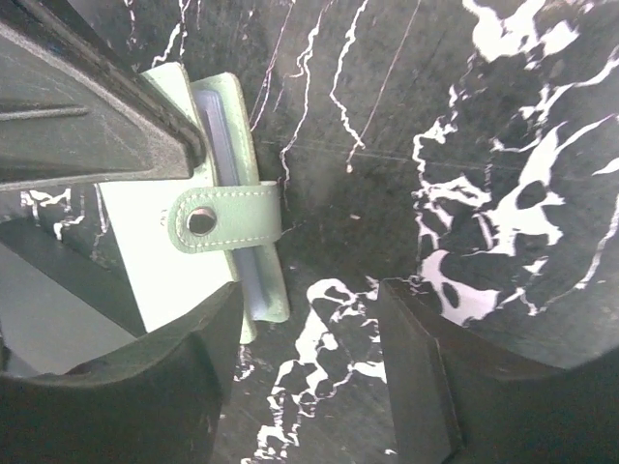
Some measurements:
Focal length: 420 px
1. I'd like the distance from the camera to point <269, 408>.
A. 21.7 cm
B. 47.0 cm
A.
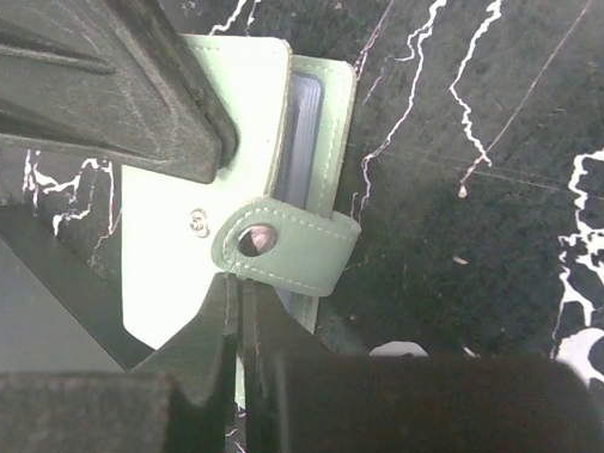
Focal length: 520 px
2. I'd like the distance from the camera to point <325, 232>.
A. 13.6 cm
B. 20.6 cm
A.
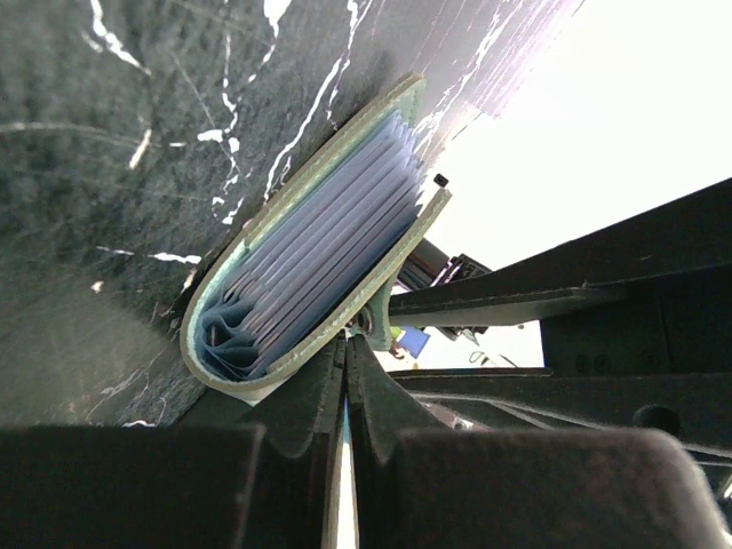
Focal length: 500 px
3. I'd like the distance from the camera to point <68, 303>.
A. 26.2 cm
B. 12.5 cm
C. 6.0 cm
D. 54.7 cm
C.
